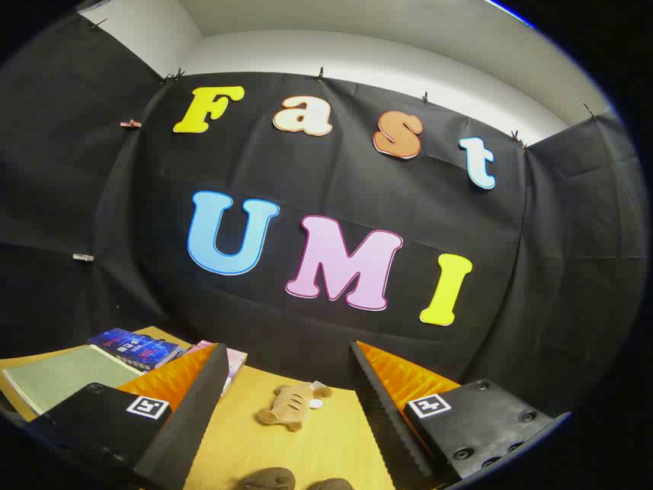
[request] Point to a blue book, then give the depth in centimetres. Answer in JSON.
[reply] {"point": [135, 347], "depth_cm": 51}
[request] Locate the tan plush toy and estimate the distance from the camera (centimetres). Answer in JSON.
[reply] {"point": [291, 406], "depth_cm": 48}
[request] Give me the range from the camera to point x=394, y=193. [centimetres] Roughly is fine. Answer in JSON.
[reply] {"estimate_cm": 87}
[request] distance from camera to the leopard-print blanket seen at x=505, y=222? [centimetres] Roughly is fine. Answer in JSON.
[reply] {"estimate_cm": null}
